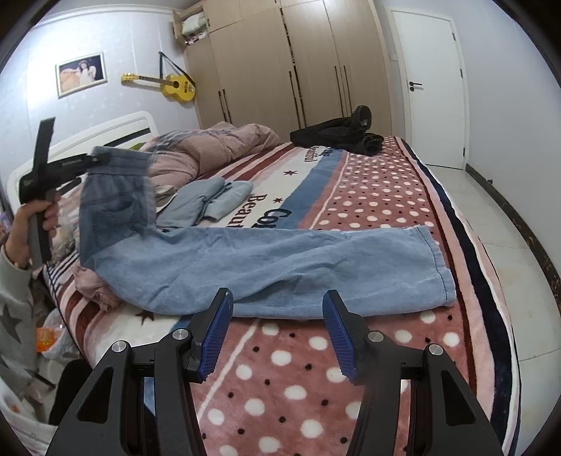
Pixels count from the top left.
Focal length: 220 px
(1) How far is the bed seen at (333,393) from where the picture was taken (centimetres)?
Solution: 15.4 centimetres from the camera.
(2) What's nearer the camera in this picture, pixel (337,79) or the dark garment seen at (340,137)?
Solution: I'd say the dark garment seen at (340,137).
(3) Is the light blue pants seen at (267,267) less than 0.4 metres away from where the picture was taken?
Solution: yep
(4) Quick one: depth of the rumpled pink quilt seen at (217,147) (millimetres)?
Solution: That's 989 millimetres.
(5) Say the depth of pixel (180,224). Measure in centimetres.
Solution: Looks like 49.9 centimetres.
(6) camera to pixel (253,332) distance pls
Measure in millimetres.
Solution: I'd say 233 millimetres.
